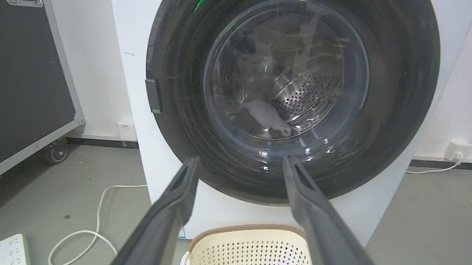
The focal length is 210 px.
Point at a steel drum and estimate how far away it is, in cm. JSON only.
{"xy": [305, 94], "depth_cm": 43.7}
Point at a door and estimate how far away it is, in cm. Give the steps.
Position in the image: (400, 85)
Edges: (158, 102), (430, 102)
Size in pixels = 430 - 158 = 272 px
Real size ≈ 47.0 cm
Depth = focal length · real size / size in pixels = 210 · 47.0 / 272 = 36.3 cm
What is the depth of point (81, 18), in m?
0.832
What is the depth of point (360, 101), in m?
0.401
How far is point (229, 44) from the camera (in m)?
0.380
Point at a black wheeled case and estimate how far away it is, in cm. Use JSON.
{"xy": [14, 85], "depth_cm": 71.1}
